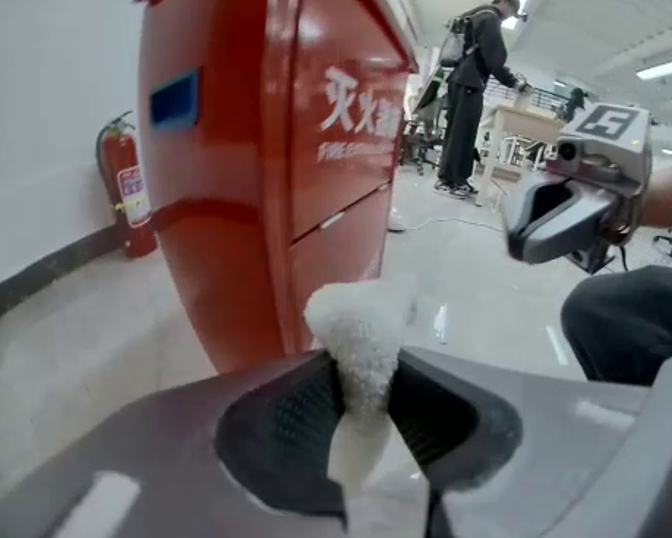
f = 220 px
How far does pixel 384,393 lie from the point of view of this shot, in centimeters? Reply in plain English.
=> The range from the camera to pixel 384,393 is 9.4 cm.
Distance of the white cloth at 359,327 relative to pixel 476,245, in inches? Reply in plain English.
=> The estimated distance from the white cloth at 359,327 to pixel 476,245 is 39.3 in.
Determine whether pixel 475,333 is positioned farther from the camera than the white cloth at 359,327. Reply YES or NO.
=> YES
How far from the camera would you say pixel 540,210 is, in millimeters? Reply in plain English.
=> Pixel 540,210 sits 149 mm from the camera.
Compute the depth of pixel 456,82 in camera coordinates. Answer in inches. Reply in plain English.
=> The distance from the camera to pixel 456,82 is 42.4 in.
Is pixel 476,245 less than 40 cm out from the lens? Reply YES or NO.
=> NO
